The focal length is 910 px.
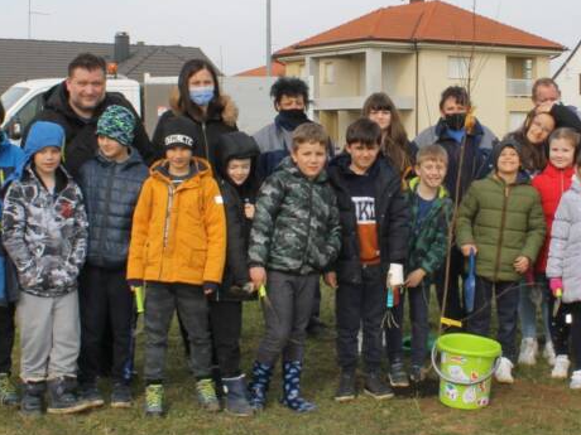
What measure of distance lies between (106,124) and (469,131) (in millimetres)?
2571

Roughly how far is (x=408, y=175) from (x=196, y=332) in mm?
1863

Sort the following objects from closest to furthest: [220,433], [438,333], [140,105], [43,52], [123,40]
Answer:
[220,433] → [438,333] → [140,105] → [123,40] → [43,52]

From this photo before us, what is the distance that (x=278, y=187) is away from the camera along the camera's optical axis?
208 inches

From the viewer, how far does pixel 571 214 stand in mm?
5810

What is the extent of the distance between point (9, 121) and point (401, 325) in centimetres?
1085

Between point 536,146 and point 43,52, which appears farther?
point 43,52

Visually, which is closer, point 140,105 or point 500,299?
point 500,299

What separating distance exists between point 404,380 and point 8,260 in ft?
8.16

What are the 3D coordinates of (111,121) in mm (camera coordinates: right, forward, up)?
(-1018, 5265, 553)

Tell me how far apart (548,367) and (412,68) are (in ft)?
103

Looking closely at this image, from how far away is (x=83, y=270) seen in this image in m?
5.42

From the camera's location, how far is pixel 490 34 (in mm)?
36475

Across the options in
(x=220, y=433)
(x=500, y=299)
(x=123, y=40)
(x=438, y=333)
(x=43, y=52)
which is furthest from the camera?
(x=43, y=52)

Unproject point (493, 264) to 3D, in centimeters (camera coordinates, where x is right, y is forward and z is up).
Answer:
(131, 589, -30)

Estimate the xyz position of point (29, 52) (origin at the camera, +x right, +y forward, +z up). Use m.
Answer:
(-11.24, 39.76, 7.18)

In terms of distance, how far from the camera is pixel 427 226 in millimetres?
5911

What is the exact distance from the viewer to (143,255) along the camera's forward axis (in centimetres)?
521

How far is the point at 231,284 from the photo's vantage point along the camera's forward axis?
5.36 metres

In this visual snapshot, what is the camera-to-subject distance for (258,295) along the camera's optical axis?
214 inches

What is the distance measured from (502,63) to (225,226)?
3320cm

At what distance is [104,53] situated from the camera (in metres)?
40.9

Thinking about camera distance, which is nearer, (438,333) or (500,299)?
(500,299)
